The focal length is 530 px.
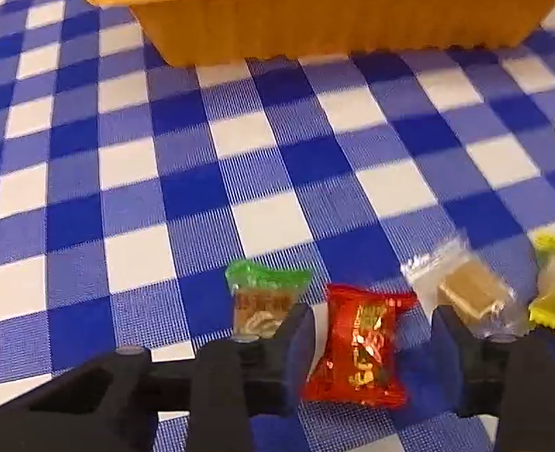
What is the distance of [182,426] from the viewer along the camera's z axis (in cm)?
16.5

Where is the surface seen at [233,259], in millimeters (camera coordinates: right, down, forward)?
(-17, 13, 206)

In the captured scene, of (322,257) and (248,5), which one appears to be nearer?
(322,257)

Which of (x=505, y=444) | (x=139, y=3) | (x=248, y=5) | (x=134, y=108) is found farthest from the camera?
(x=134, y=108)

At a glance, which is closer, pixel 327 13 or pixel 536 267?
pixel 536 267

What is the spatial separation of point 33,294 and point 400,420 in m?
0.150

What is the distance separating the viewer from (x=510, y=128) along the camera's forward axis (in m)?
0.240

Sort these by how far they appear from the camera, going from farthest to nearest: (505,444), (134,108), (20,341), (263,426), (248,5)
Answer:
(134,108)
(248,5)
(20,341)
(263,426)
(505,444)

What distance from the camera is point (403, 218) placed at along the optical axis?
8.35 inches

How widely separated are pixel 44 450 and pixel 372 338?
0.382 feet

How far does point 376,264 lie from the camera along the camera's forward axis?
0.200 m

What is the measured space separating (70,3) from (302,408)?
1.045ft

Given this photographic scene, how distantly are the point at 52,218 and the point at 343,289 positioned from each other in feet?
0.442

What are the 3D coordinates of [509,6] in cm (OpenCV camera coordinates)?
(12.2, -11.8, 24.5)

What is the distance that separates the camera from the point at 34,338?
0.618ft

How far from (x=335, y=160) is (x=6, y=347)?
0.535 feet

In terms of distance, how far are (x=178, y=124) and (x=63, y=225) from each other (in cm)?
7.6

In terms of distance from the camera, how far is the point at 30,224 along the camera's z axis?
0.729 feet

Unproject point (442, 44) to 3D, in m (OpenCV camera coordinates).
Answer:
(0.092, -0.104, 0.277)

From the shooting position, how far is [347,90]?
261mm

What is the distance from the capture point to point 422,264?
190 millimetres

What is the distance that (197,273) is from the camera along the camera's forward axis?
8.01 inches

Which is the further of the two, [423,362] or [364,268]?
[364,268]
